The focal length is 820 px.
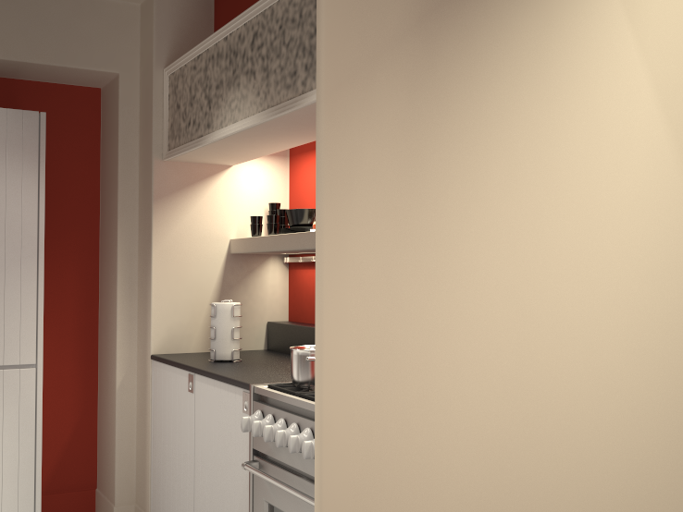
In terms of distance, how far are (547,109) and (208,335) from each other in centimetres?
444

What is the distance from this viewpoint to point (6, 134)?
4028 millimetres

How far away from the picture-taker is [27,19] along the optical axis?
4.37 meters

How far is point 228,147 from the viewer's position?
3993 millimetres

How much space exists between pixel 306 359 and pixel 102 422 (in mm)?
2288

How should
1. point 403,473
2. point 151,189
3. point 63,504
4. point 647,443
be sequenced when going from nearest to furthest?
point 647,443
point 403,473
point 151,189
point 63,504

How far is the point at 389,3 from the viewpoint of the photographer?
30cm

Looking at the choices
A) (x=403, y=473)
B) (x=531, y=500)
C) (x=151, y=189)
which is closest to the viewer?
(x=531, y=500)

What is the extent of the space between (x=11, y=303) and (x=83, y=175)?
1.16 meters

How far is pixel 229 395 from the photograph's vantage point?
3445mm

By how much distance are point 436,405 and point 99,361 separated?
4926 millimetres

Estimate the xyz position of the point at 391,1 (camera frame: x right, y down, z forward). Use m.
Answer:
(0.02, -0.09, 0.30)

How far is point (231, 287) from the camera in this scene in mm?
4646

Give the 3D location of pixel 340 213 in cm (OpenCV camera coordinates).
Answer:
(0, -2, 33)

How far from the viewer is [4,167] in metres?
4.02

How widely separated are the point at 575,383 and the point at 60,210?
496 centimetres

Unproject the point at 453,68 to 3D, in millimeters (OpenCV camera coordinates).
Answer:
(37, -62, 271)

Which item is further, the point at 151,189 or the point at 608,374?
the point at 151,189

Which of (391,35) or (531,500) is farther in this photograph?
(391,35)

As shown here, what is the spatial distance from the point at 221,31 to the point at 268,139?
1.75 feet

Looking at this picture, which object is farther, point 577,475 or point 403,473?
point 403,473

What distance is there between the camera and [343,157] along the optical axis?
333 millimetres

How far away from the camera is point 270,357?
4303 mm
